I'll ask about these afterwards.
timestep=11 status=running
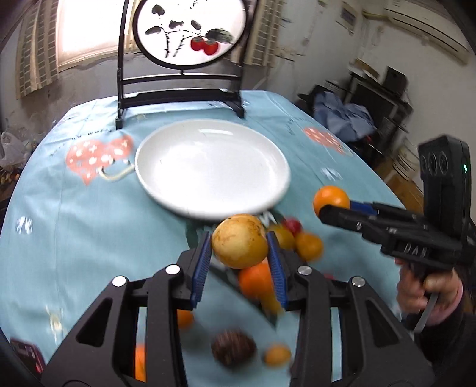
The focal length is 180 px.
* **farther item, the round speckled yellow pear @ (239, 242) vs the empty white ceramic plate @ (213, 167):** The empty white ceramic plate
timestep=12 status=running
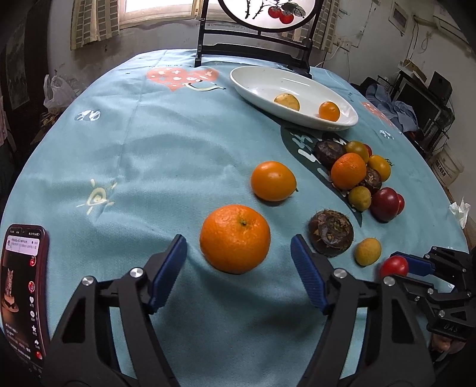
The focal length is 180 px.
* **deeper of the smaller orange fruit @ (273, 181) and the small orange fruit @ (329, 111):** The small orange fruit
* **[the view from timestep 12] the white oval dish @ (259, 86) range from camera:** 0.328 meters
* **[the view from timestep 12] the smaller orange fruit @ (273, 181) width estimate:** 0.040 meters
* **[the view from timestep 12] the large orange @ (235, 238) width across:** 0.044 meters
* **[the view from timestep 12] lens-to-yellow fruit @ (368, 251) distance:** 0.123 meters
